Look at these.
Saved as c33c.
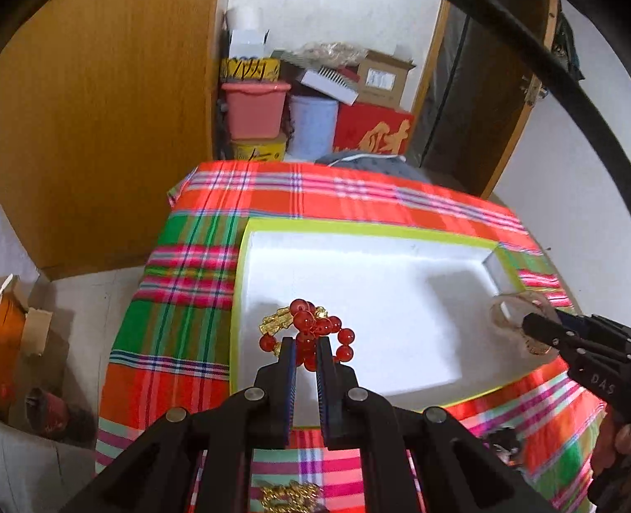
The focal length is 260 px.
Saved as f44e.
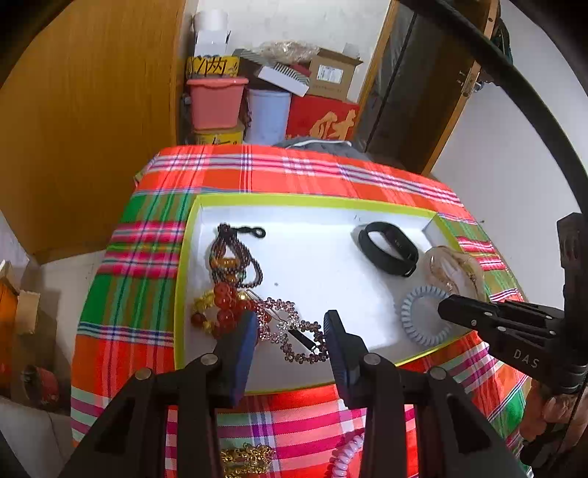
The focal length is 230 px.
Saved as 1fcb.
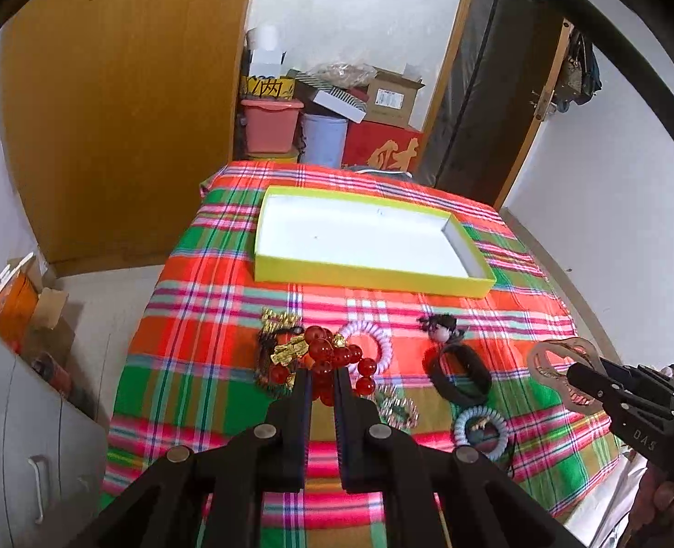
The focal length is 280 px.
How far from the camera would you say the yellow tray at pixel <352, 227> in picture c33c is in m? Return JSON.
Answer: {"result_m": 0.218}
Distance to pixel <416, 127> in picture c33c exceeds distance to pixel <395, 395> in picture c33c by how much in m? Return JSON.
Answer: {"result_m": 1.371}
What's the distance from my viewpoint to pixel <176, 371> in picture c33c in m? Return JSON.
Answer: {"result_m": 0.135}
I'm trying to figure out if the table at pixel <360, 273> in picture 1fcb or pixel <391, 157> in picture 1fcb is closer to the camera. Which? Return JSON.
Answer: {"result": "table at pixel <360, 273> in picture 1fcb"}
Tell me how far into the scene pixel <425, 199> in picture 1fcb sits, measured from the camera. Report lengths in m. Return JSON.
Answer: {"result_m": 0.518}
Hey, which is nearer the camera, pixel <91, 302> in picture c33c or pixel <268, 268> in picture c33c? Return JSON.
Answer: {"result": "pixel <268, 268> in picture c33c"}
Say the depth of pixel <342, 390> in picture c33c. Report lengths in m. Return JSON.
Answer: {"result_m": 0.078}
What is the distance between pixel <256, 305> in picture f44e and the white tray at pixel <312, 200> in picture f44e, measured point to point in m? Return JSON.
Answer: {"result_m": 0.115}
